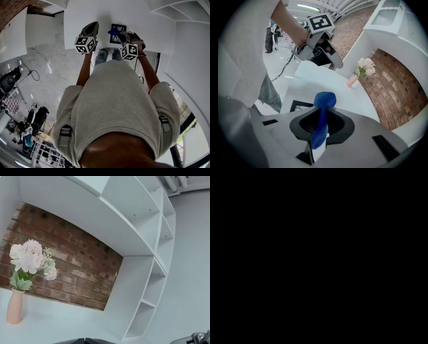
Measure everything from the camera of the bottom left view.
When pixel (94, 258) and pixel (0, 301) are compared by camera distance, the farther is pixel (94, 258).
In this image, the depth of the brick wall @ (70, 255) is roughly 21.9 inches.
Of the two, pixel (170, 273) and pixel (69, 308), the farther is pixel (170, 273).
The picture puts pixel (39, 221) at a depth of 18.0 inches.
Measured point to point, the brick wall @ (70, 255) and pixel (119, 249) are 12.2 inches apart.
Measured from the camera, pixel (153, 223) is 24.4 inches away.
The 3D distance between pixel (69, 308) and pixel (94, 258) comes to 14.6 inches.
